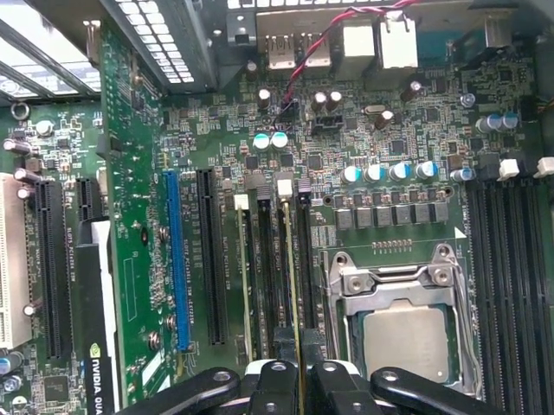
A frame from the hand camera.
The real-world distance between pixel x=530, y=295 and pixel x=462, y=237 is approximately forty-nine millimetres.
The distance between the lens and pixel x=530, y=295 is one hundred eighty-five millimetres.
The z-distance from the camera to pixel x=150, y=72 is one hundred fifty-one millimetres.
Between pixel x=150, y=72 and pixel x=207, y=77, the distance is twenty-eight millimetres.
